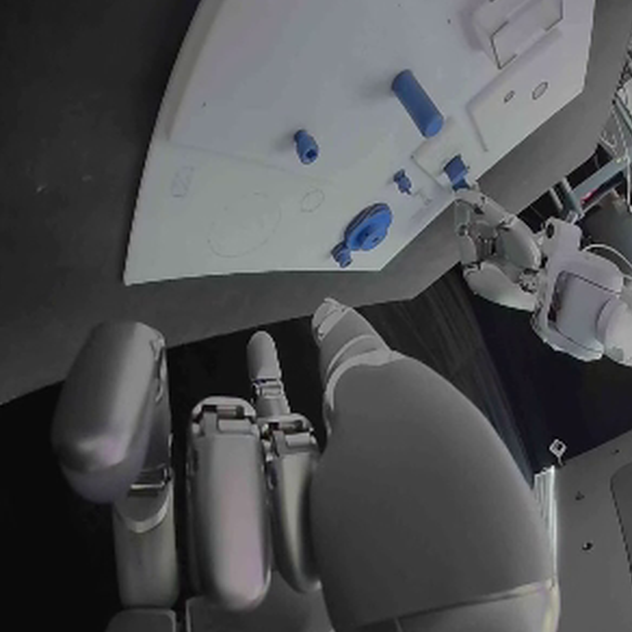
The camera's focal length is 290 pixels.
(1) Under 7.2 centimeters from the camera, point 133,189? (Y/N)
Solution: N.
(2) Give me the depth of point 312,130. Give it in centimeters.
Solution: About 17.2 centimeters.
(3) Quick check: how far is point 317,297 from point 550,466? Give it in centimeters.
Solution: About 446.5 centimeters.
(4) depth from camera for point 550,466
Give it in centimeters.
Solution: About 300.9 centimeters.
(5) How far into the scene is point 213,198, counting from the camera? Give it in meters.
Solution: About 0.189 meters.
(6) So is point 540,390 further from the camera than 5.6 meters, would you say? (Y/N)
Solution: N.
